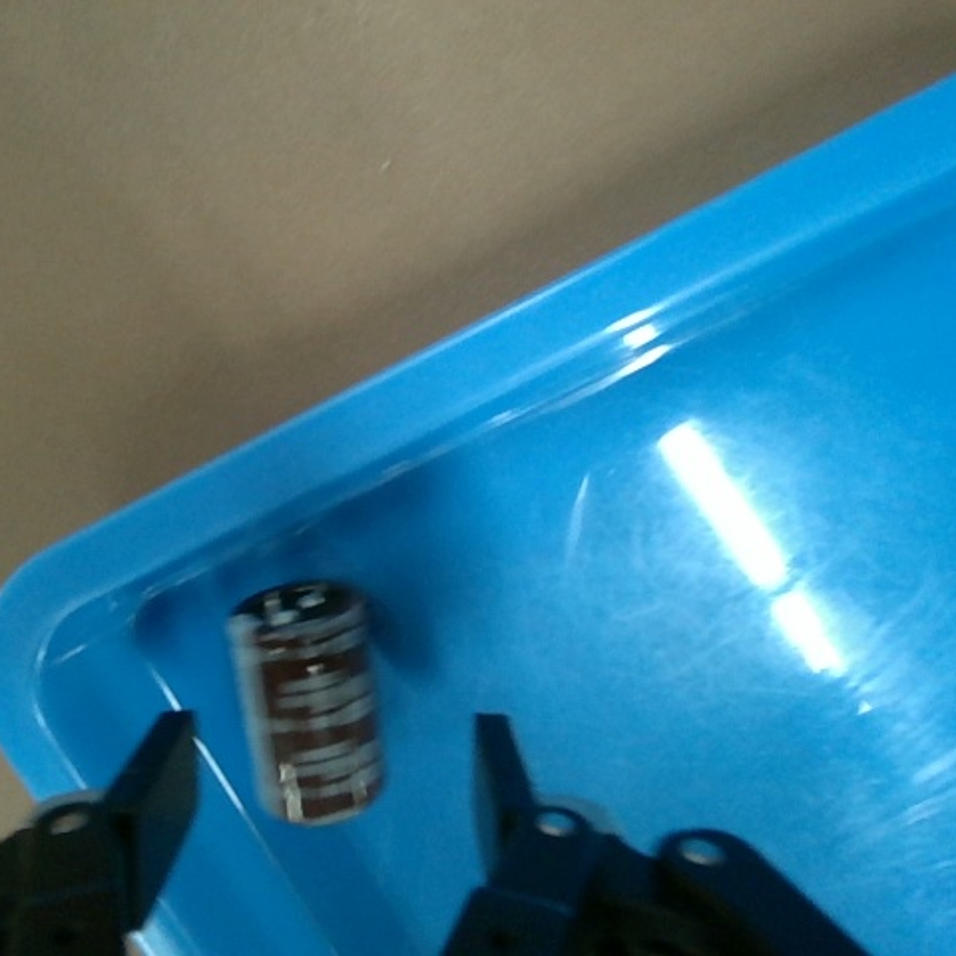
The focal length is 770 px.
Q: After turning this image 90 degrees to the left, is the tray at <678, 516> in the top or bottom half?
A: Top.
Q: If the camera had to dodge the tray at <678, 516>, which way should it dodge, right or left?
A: Left.
